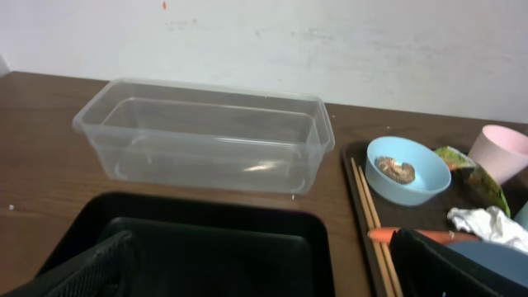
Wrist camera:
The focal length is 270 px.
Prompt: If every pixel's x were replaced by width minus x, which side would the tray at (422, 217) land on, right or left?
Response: Left.

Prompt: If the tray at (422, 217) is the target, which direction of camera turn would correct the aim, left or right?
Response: Right.

